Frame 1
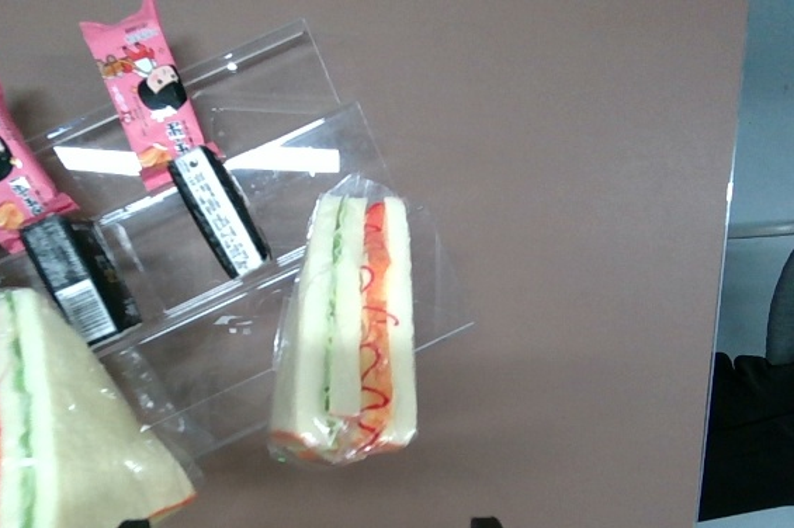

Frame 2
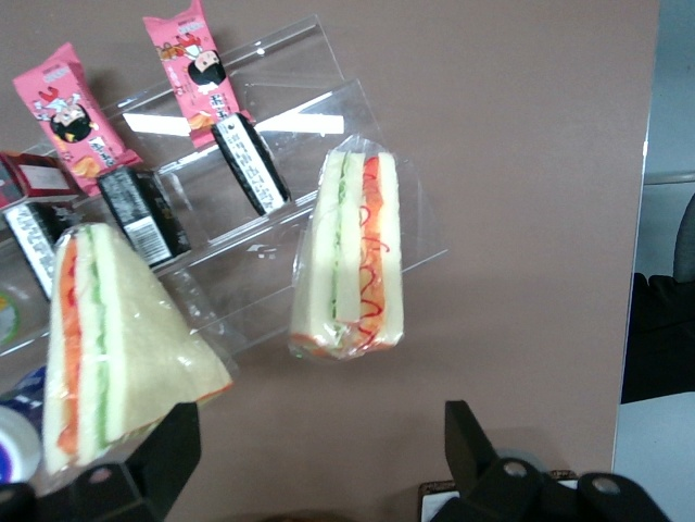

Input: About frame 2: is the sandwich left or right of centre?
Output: Left
